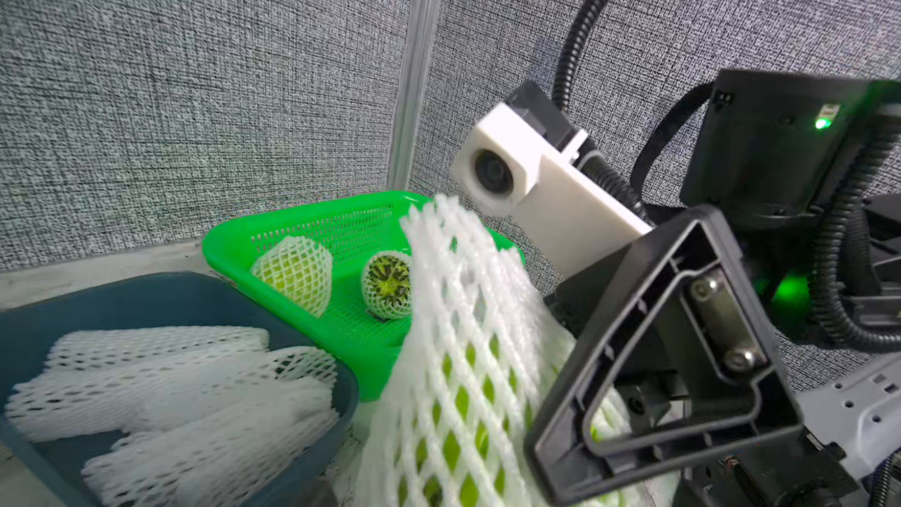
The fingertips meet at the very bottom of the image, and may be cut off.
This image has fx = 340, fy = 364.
side shift to align with the small blue bowl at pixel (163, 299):
31cm left
